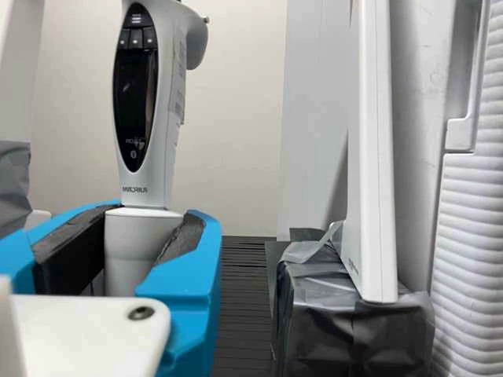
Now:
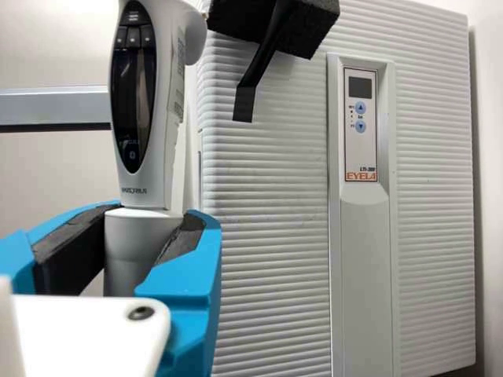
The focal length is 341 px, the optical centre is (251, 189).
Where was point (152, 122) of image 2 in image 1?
moved
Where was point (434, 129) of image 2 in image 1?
out of view
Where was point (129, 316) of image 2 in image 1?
on the gripper
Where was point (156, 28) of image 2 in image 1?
moved
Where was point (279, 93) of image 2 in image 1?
out of view
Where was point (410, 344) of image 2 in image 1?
out of view
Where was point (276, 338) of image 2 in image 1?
out of view
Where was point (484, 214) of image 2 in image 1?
out of view
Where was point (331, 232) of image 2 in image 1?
out of view
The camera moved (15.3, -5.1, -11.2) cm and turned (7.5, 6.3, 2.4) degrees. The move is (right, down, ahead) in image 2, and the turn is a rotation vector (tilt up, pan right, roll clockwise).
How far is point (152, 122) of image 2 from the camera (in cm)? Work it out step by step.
Same point in image 1: it moved, so can't triangulate
Depth ≈ 11.4 cm
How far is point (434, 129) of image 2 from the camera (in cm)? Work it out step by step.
Same point in image 1: out of view, so can't triangulate
Depth ≈ 39.9 cm
